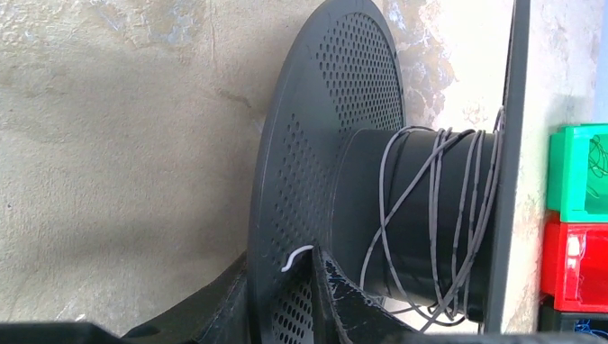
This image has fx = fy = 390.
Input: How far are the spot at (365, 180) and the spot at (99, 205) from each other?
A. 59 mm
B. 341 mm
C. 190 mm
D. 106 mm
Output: D
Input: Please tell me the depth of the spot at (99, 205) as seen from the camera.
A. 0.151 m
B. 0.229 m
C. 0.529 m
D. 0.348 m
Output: A
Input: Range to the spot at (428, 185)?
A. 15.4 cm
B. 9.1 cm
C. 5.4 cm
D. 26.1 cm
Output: A
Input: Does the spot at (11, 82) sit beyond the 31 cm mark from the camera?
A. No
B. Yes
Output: A
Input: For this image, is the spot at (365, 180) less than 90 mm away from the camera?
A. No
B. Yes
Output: A
